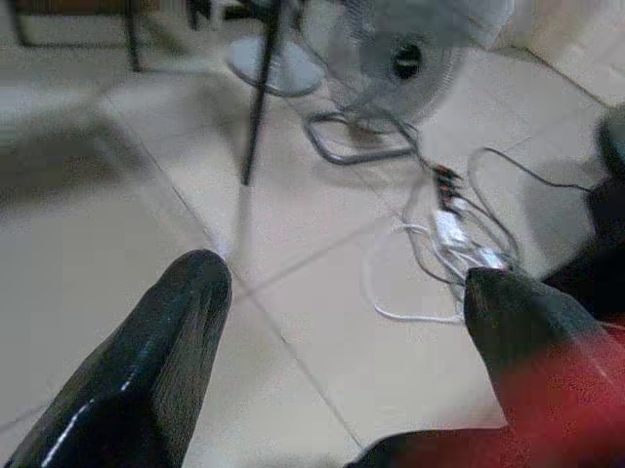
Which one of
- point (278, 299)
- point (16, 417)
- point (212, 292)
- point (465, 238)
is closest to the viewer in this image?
point (212, 292)

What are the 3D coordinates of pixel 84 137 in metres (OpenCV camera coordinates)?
(-0.579, -0.239, 1.001)

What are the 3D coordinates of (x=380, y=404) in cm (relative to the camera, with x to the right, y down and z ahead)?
(13.6, 36.2, 84.9)

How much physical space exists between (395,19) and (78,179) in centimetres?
89.0

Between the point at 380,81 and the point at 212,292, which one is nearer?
the point at 212,292

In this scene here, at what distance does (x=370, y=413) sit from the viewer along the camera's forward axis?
2.731 feet

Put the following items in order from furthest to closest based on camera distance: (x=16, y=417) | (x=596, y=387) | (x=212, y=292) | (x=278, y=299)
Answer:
(x=278, y=299) → (x=16, y=417) → (x=212, y=292) → (x=596, y=387)

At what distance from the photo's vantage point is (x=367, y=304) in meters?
0.974

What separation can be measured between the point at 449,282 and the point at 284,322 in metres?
0.480

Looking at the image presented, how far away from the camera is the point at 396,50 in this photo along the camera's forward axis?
1071 mm

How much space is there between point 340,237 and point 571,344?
99.4 centimetres

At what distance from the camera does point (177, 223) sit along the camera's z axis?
37.16 inches

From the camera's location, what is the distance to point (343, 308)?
949 mm

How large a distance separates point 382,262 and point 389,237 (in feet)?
0.303

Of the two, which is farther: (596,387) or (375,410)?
(375,410)

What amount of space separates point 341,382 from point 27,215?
2.506 ft

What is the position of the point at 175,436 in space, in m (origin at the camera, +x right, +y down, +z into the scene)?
(-0.025, 0.036, 0.070)

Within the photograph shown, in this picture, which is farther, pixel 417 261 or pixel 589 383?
pixel 417 261

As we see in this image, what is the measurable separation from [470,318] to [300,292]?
0.845 m

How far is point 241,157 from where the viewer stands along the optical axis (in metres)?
1.122

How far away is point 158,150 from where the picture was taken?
1.048 meters

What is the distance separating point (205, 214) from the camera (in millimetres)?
979

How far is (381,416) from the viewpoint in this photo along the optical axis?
83.5cm
